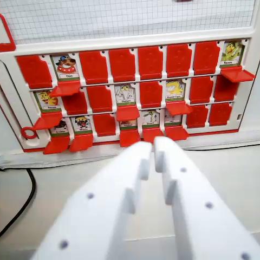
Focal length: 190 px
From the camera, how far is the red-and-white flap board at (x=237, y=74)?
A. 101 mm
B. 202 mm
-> B
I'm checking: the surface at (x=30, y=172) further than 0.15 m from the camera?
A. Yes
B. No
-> A
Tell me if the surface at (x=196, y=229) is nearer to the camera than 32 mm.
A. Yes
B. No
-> B
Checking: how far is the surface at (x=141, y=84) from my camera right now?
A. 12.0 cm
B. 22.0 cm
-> B
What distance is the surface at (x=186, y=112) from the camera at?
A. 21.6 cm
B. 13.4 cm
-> A
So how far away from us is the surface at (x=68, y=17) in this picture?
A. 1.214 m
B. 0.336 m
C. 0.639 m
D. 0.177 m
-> D
